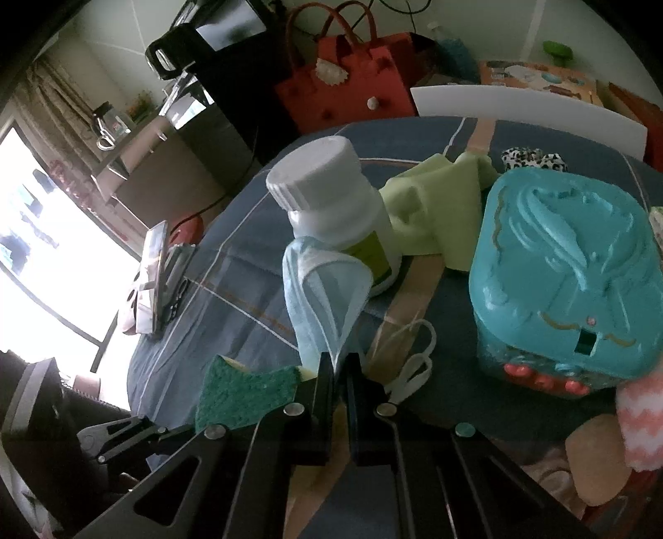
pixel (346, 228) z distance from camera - 5 inches.
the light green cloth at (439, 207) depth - 6 inches.
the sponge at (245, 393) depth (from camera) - 5 inches.
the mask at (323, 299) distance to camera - 4 inches.
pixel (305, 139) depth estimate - 16 inches.
